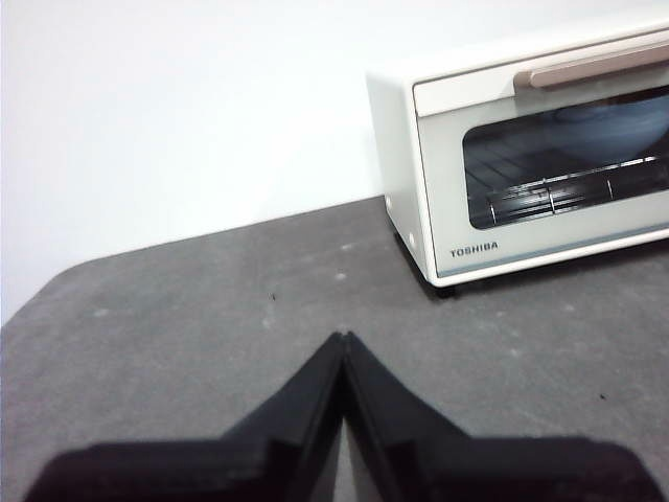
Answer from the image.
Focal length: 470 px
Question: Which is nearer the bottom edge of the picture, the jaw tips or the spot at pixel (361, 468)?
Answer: The spot at pixel (361, 468) is nearer the bottom of the picture than the jaw tips.

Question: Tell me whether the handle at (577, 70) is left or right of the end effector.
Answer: right

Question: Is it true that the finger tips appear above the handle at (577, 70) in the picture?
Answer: No.

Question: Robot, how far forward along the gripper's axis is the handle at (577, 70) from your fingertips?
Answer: The handle at (577, 70): 246 mm.

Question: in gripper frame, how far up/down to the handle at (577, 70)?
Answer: It's 73 mm up in the gripper's frame.

